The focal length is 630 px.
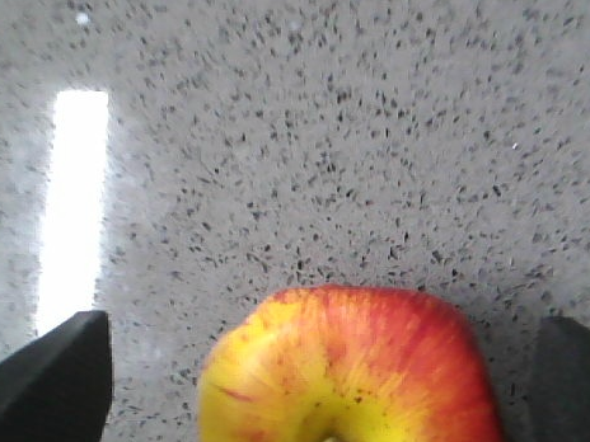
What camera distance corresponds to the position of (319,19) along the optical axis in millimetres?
187

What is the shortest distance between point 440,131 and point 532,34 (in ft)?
0.125

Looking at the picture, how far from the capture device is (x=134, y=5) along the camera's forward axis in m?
0.198

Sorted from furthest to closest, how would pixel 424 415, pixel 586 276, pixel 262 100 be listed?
1. pixel 262 100
2. pixel 586 276
3. pixel 424 415

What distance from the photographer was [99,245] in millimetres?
191

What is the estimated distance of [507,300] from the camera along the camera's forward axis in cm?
16.9

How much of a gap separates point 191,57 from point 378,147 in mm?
64

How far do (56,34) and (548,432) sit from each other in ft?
0.585

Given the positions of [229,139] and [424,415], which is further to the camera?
[229,139]

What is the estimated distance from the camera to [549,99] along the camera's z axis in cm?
17.3

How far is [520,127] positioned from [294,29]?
72 millimetres

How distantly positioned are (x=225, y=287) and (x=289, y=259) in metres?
0.020

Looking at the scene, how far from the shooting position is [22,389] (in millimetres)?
87

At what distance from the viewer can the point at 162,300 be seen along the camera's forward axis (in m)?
0.186

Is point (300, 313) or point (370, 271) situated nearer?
point (300, 313)

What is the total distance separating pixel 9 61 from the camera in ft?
0.665

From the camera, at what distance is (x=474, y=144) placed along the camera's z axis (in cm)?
17.5

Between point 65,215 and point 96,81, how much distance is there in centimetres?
4.2

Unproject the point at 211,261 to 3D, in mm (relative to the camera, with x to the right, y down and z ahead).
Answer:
(-24, 12, 184)

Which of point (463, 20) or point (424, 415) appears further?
point (463, 20)

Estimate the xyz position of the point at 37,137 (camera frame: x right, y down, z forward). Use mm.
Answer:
(-79, -26, 198)

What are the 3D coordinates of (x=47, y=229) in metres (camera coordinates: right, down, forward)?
(-0.074, 0.002, 0.194)

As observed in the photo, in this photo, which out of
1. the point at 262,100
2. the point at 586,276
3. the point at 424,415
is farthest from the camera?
the point at 262,100
